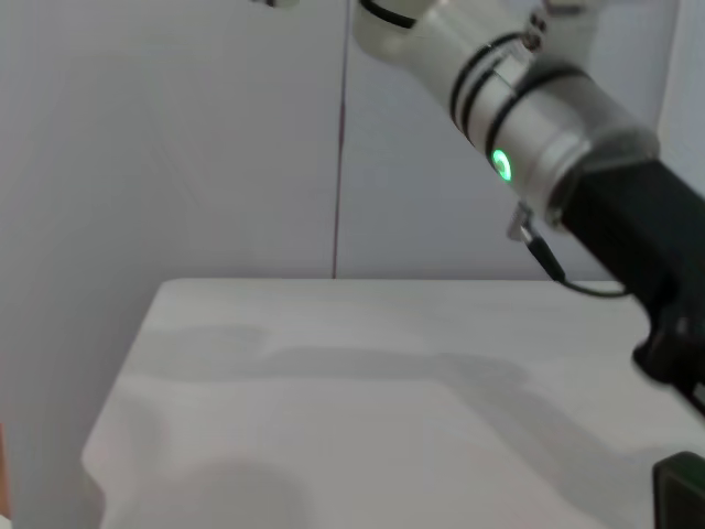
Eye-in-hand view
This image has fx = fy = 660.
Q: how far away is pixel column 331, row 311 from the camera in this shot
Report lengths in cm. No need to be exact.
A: 68 centimeters.
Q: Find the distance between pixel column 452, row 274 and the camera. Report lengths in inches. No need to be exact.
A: About 32 inches from the camera.
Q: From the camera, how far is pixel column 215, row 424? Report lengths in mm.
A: 455 millimeters from the camera.
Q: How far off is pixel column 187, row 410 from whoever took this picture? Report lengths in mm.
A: Estimated at 470 millimeters.
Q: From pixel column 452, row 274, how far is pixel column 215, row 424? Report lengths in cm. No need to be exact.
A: Roughly 43 centimeters in a straight line.
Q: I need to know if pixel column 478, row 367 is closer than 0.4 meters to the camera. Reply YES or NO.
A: NO
